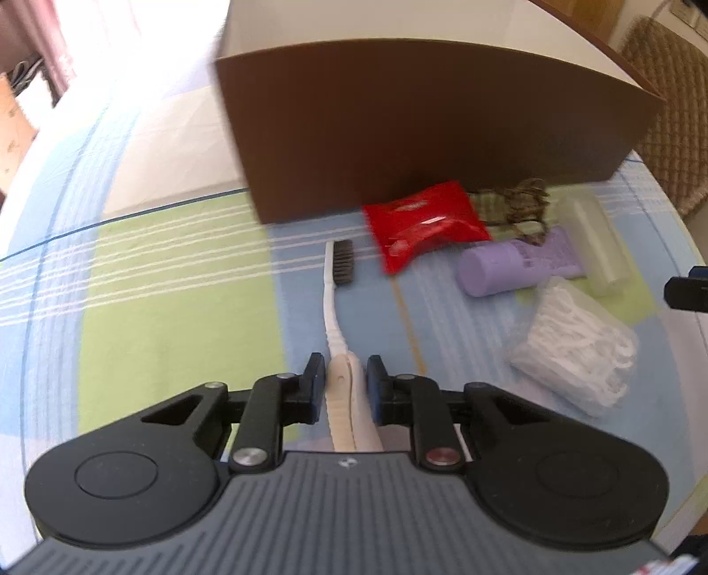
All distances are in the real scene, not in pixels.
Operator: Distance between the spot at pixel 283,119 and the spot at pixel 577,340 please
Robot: 18.9 centimetres
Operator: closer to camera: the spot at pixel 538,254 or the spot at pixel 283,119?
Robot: the spot at pixel 283,119
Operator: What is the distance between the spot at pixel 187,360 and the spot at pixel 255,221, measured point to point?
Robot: 9.9 centimetres
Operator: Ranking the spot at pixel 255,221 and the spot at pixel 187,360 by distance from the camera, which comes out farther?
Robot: the spot at pixel 255,221
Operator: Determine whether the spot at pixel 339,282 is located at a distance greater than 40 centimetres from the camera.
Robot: no
